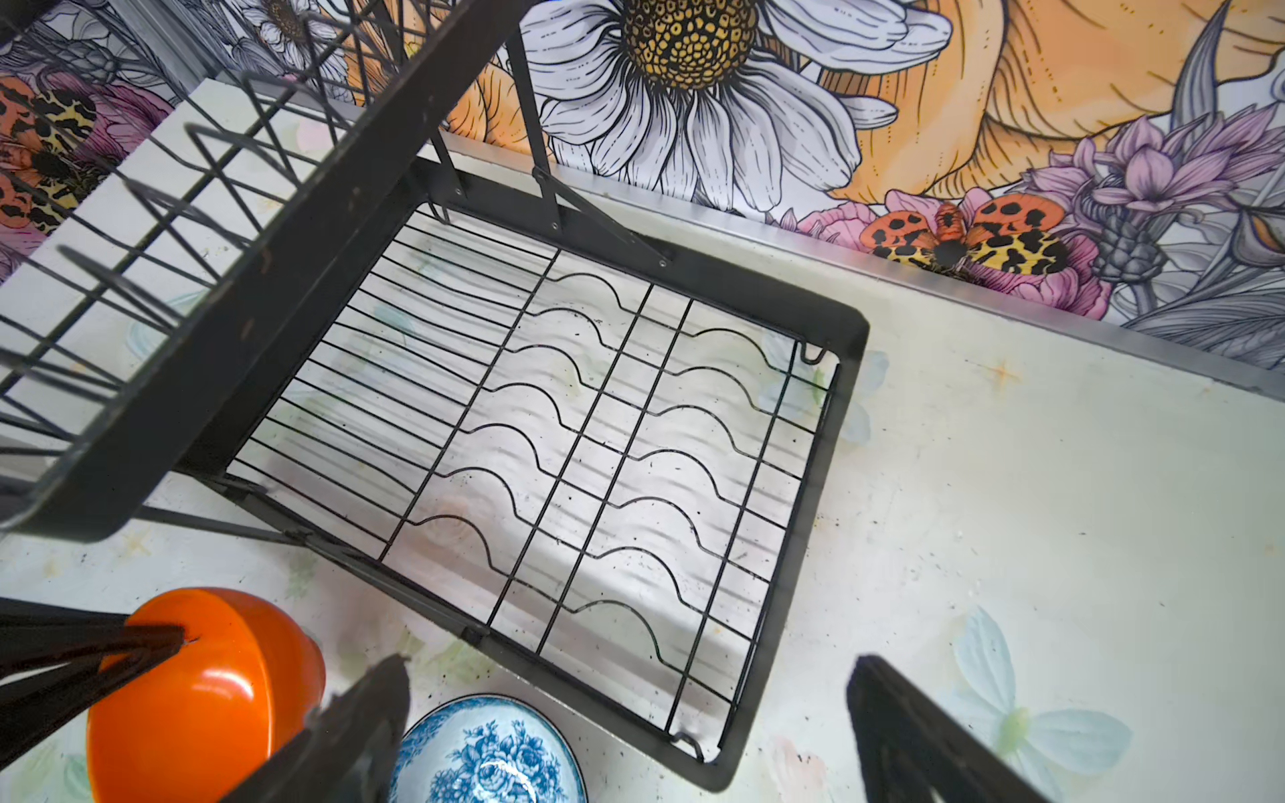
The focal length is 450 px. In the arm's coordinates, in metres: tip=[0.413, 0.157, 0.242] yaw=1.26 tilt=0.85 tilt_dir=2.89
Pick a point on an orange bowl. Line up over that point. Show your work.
Orange bowl: at (185, 731)
Where the gripper would land: (647, 638)
Gap right in the image: about -0.241 m
Gap up in the image: about -0.038 m
Image right, in the arm's axes = (cos(yaw), sin(yaw)) = (cos(1.26), sin(1.26)) = (0.306, 0.952)
Image up, in the arm's axes = (-sin(yaw), cos(yaw)) = (-0.952, 0.306)
Move = gap right * image right + gap up * image up = -0.241 * (0.306, 0.952) + (-0.038) * (-0.952, 0.306) = (-0.038, -0.241) m
Goal = tip + move = (0.413, 0.157) + (-0.038, -0.241) = (0.375, -0.084) m
Distance to move = sqrt((-0.038)^2 + (-0.241)^2) = 0.244 m
Lined up already (within 0.02 m)? 0.244 >= 0.02, so no
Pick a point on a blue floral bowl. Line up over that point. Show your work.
Blue floral bowl: at (484, 751)
Where the gripper would land: (647, 638)
Gap right in the image: about -0.106 m
Gap up in the image: about -0.061 m
Image right, in the arm's axes = (cos(yaw), sin(yaw)) = (cos(1.26), sin(1.26)) = (0.306, 0.952)
Image up, in the arm's axes = (-sin(yaw), cos(yaw)) = (-0.952, 0.306)
Move = gap right * image right + gap up * image up = -0.106 * (0.306, 0.952) + (-0.061) * (-0.952, 0.306) = (0.026, -0.120) m
Goal = tip + move = (0.413, 0.157) + (0.026, -0.120) = (0.439, 0.037) m
Distance to move = sqrt(0.026^2 + (-0.120)^2) = 0.123 m
Lined up already (within 0.02 m)? 0.123 >= 0.02, so no
